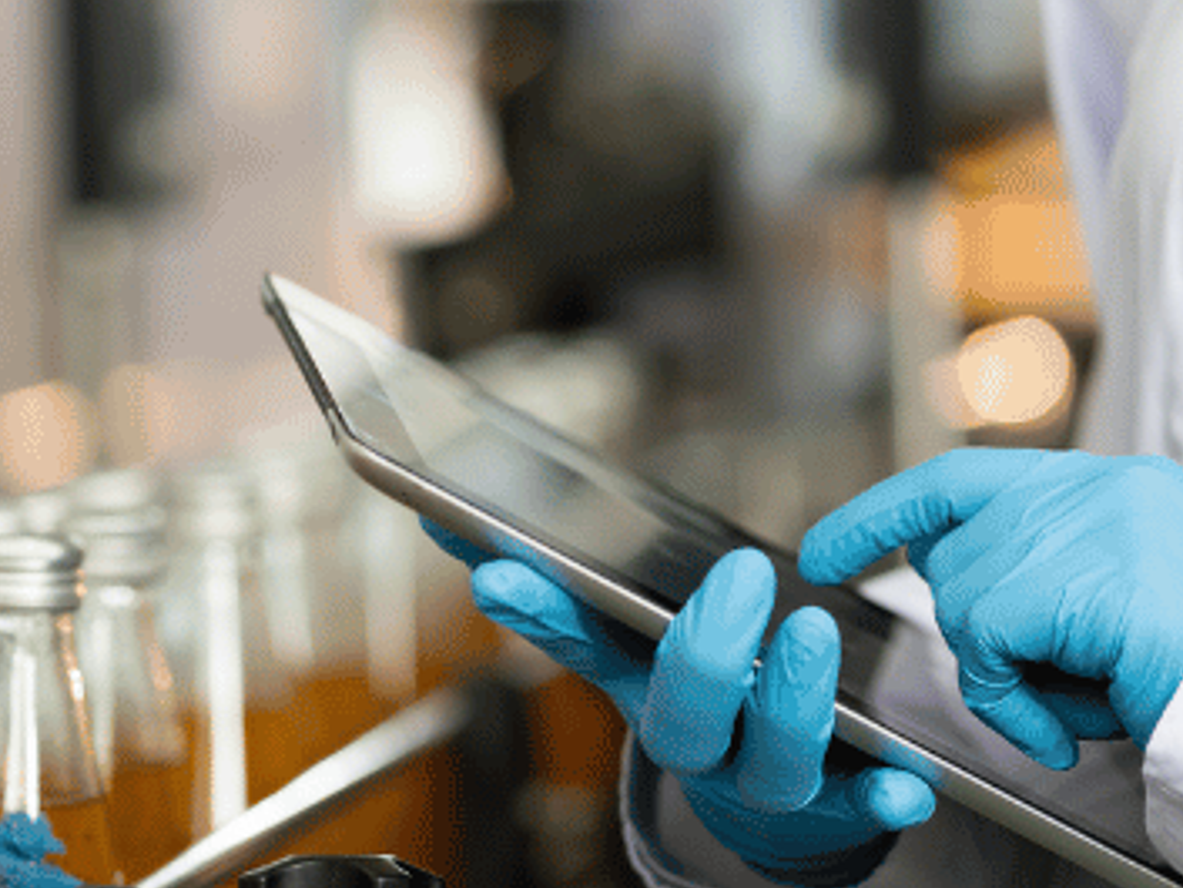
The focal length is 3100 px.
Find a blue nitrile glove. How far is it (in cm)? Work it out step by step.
Position in the image: (728, 712)
Endpoints: (433, 531), (896, 839)
Apparent size = √((896 - 433)² + (839 - 531)²) = 556 px
True size ≈ 12.8 cm
Depth = focal length · true size / apparent size = 3100 · 12.8 / 556 = 71.4 cm
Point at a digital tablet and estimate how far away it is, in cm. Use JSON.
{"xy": [668, 557], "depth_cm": 71.3}
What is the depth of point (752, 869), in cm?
83.9
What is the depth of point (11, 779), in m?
0.679
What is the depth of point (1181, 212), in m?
0.798
